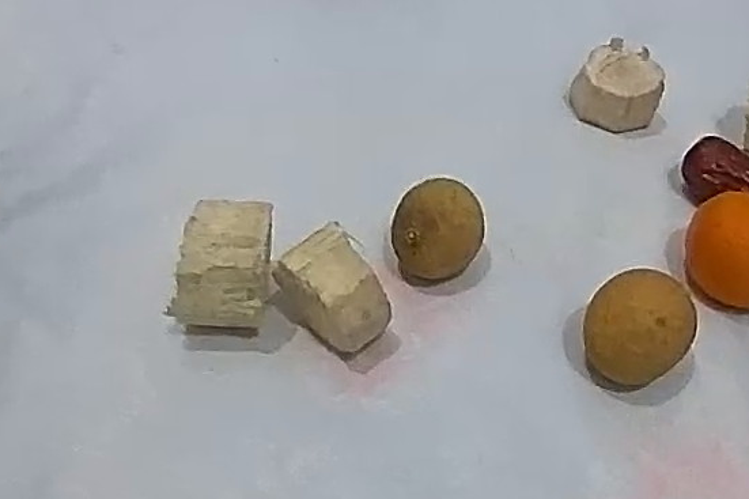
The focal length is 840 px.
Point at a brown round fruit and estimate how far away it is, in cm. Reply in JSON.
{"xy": [642, 320], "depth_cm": 18.3}
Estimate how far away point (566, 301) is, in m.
0.215
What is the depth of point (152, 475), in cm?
17.6
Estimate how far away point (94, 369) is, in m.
0.194
